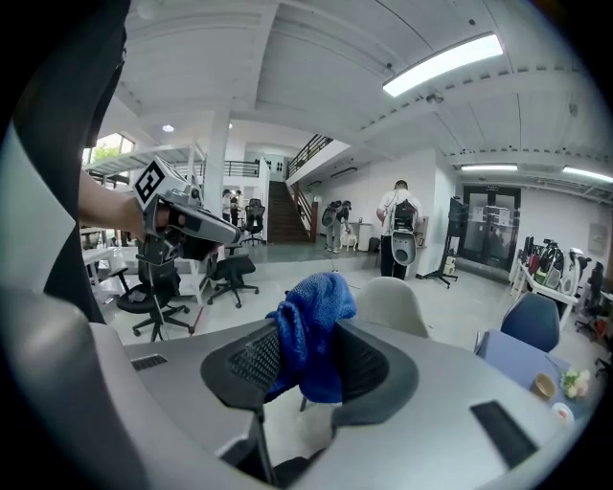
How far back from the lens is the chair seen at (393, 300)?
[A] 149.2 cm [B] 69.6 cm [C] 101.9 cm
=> B
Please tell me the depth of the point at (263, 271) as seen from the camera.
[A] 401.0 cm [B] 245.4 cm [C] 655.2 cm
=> B
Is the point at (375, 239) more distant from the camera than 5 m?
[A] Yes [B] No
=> B
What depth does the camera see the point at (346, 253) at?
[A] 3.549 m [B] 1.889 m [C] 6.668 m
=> A
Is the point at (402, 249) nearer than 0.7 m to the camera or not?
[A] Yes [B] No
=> B
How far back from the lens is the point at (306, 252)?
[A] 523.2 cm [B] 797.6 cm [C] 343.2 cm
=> C
